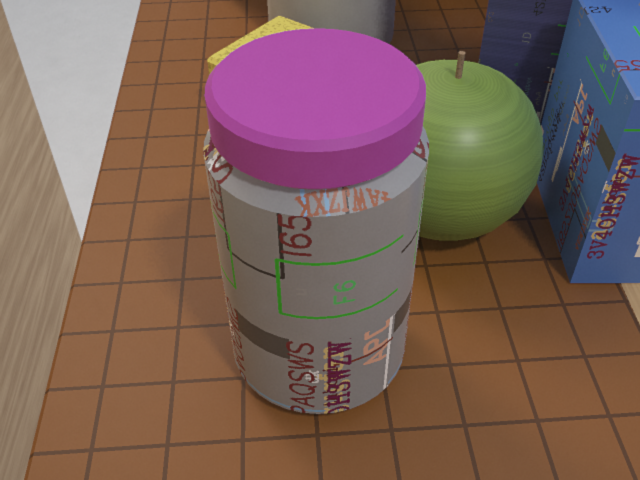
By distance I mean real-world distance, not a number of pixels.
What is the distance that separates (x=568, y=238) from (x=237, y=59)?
16.3 cm

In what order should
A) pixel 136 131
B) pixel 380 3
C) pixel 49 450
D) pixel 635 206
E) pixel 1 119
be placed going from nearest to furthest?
pixel 49 450 < pixel 635 206 < pixel 136 131 < pixel 380 3 < pixel 1 119

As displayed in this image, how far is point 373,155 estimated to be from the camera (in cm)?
17.0

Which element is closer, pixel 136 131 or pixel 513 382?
pixel 513 382

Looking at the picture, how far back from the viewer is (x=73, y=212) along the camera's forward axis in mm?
1679

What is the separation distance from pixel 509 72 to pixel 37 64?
2.12 m

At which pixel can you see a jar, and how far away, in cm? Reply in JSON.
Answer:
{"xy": [317, 211], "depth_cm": 17.6}

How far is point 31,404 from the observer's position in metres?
0.89

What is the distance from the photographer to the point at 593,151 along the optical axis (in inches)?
10.25

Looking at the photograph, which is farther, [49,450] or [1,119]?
[1,119]

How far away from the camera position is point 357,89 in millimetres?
180

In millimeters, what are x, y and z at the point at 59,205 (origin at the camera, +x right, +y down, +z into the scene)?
(-380, -50, 1039)

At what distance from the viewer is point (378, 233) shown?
0.610ft

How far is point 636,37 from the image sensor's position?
25.3cm

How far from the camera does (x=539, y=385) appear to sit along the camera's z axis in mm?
252

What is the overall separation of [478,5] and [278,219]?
0.34 meters

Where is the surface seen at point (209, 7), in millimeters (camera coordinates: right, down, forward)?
(-72, -151, 462)

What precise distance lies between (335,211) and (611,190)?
12.5 cm
